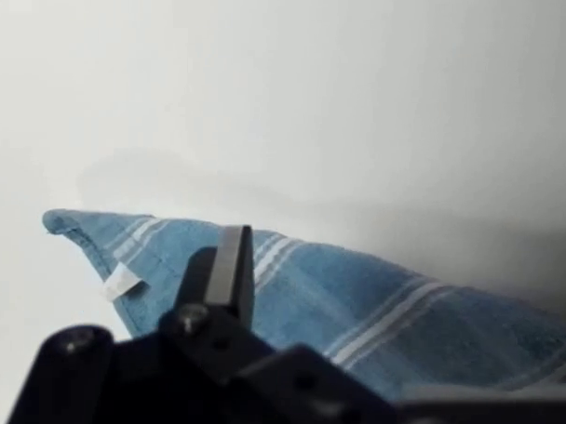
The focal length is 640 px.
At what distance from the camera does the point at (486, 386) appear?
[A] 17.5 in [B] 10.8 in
[B]

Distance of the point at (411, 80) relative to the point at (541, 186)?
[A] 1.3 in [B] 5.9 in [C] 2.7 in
[C]

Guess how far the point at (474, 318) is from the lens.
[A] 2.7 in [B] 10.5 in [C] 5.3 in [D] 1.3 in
[B]

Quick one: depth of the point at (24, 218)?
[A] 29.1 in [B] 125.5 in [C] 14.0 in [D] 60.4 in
[C]

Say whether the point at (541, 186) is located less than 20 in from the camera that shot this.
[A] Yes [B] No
[A]

